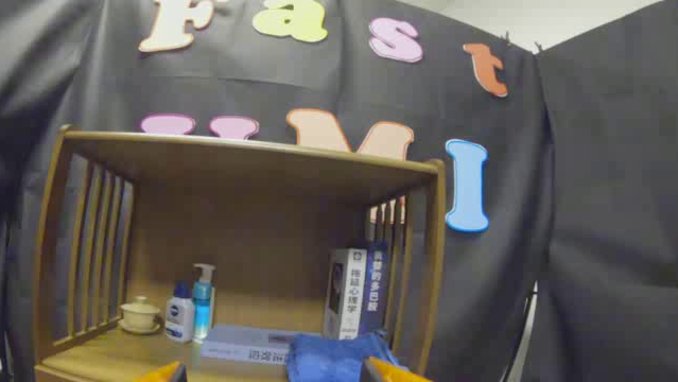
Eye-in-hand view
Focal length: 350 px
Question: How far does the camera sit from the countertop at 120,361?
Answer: 15.4 inches

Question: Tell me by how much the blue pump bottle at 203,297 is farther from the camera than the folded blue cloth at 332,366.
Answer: 7.9 inches

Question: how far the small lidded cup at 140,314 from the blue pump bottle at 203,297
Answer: 5.3 inches

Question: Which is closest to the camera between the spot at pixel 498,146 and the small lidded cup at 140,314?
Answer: The small lidded cup at 140,314

